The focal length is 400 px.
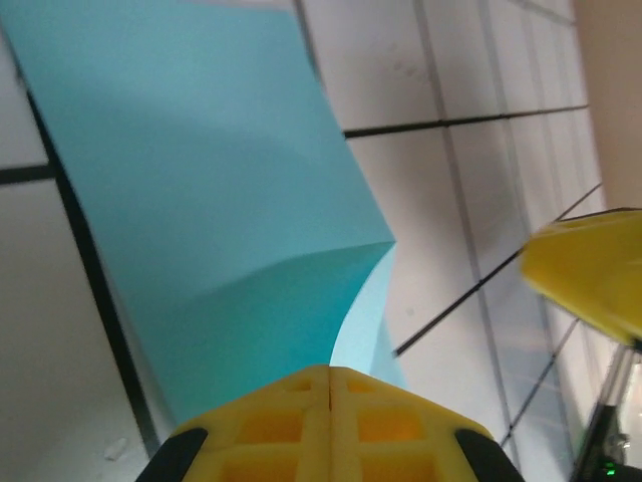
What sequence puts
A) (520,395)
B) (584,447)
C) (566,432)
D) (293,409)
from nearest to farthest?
(293,409) → (520,395) → (566,432) → (584,447)

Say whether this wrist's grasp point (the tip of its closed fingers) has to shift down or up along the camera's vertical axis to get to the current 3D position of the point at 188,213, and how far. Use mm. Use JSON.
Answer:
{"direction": "up", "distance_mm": 43}

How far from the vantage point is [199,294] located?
11.8 cm

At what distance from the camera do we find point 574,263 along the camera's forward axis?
0.520ft

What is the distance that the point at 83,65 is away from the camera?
10.1cm

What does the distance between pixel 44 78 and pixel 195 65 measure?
0.043 meters

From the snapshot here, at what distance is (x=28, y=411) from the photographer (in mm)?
87

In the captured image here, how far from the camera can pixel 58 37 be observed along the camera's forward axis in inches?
3.86

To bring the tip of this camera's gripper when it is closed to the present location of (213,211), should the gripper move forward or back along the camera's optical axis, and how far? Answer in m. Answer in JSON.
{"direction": "forward", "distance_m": 0.030}

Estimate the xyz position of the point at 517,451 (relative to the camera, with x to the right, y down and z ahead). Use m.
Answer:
(0.131, 0.137, 0.259)

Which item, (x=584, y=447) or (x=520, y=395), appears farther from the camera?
(x=584, y=447)

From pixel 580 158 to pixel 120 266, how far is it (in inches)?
19.85

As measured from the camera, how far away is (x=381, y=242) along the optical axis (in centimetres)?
18.0

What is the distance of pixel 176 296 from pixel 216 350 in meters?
0.021

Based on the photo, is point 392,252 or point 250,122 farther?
point 392,252

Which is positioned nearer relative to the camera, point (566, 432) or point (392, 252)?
point (392, 252)

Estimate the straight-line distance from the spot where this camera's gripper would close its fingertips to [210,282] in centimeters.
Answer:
4.9

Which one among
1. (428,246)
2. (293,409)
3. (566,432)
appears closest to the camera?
(293,409)

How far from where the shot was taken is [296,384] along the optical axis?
82mm

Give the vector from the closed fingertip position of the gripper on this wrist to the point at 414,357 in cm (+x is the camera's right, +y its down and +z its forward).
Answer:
(4.5, 2.1, 9.7)

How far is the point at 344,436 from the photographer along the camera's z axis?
62 millimetres

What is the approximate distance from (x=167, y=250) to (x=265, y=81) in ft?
0.233

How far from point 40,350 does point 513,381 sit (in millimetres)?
271

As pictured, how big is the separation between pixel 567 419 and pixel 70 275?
391 millimetres

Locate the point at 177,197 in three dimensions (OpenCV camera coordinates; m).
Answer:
(-0.042, -0.013, 0.116)

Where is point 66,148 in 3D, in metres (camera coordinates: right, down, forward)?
(-0.062, -0.023, 0.097)

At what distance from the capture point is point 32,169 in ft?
0.302
